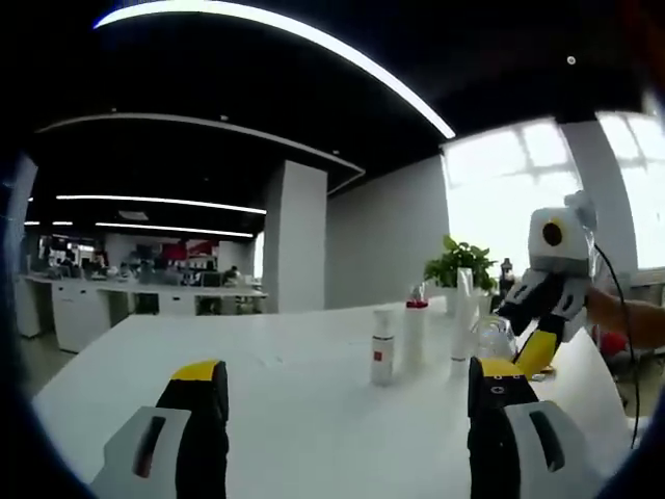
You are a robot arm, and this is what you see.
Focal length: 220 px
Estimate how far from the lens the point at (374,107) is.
2075 millimetres
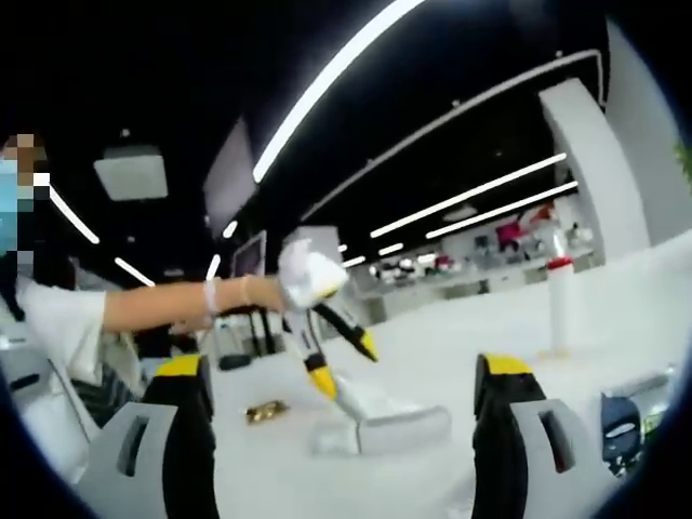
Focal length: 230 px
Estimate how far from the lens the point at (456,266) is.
5366 millimetres
